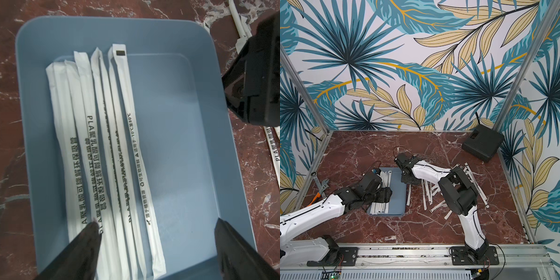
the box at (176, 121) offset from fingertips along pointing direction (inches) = 5
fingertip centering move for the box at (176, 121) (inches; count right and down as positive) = [+1, -1]
